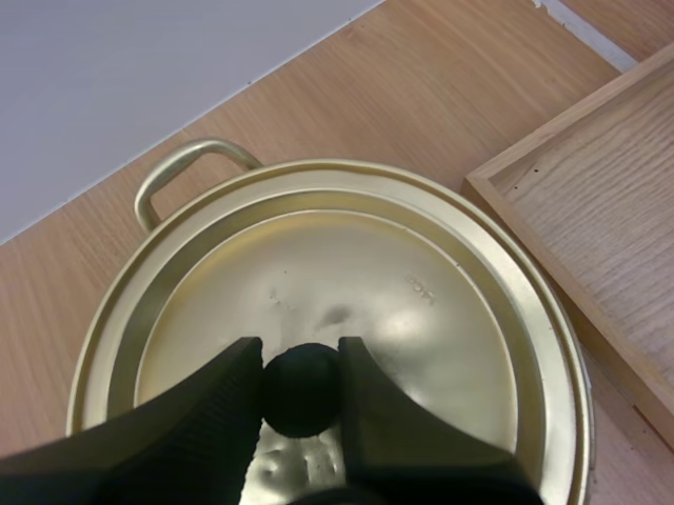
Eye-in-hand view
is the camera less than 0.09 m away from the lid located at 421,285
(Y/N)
N
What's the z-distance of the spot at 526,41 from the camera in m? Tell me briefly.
Depth: 0.26 m.
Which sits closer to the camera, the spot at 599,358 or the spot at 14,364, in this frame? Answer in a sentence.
The spot at 599,358 is closer.
